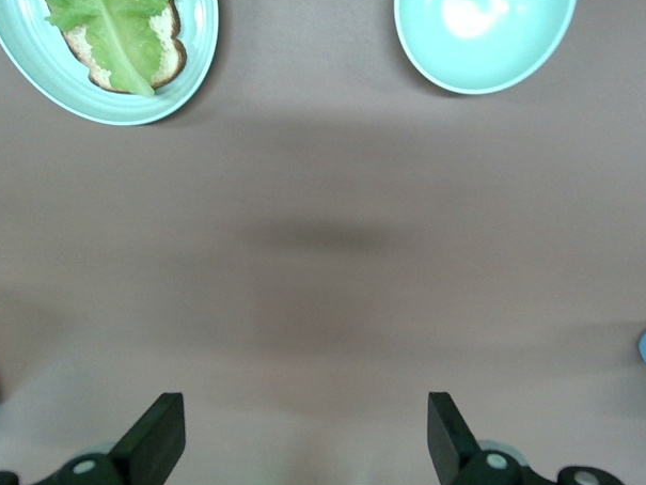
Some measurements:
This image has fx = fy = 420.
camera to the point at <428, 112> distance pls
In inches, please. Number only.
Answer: 15.5
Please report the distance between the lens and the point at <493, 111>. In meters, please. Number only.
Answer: 0.389
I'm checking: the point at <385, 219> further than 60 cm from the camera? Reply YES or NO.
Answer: NO
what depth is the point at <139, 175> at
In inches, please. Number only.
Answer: 17.1
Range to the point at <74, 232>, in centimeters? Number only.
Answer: 46.4
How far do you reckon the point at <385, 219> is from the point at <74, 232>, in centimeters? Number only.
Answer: 34.4
